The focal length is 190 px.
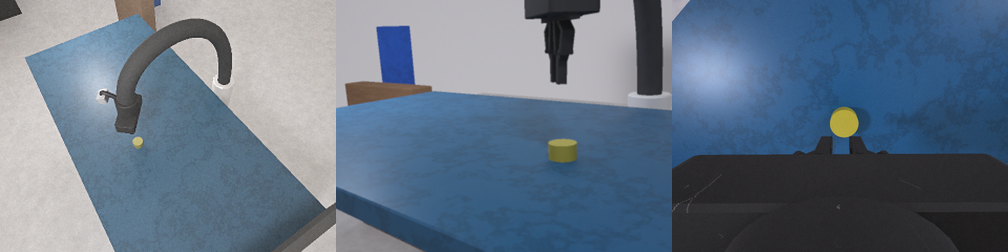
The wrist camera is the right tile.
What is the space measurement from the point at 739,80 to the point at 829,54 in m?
0.12

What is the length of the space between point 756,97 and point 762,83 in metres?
0.02

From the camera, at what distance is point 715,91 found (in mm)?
250

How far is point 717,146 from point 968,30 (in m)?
0.37

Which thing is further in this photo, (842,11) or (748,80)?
(748,80)

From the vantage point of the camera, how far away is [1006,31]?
226 millimetres

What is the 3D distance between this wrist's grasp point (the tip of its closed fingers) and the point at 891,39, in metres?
0.15

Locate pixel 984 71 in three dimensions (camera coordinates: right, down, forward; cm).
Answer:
(18.6, -7.1, 23.9)

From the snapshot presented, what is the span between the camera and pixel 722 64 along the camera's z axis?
0.24m

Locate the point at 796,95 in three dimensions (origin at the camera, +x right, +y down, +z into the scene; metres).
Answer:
(-0.059, -0.041, 0.250)

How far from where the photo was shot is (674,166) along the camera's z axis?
0.28 meters

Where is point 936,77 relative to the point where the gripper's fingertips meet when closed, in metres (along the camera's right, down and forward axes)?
(0.125, -0.077, 0.080)

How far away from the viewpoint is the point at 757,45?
233 millimetres

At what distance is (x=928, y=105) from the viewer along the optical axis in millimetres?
252

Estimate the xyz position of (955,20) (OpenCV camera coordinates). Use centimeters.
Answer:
(13.9, -12.7, 22.3)

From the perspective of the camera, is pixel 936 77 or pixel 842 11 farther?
pixel 936 77

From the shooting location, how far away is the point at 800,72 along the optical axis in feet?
0.80

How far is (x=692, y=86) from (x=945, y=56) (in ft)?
1.09

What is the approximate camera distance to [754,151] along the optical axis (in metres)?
0.27

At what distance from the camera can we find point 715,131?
0.874 feet

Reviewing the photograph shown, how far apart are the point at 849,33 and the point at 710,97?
0.668 feet

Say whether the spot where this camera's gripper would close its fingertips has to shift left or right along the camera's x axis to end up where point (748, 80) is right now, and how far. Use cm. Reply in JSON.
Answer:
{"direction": "left", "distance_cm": 12.3}

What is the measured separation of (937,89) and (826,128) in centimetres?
15.9
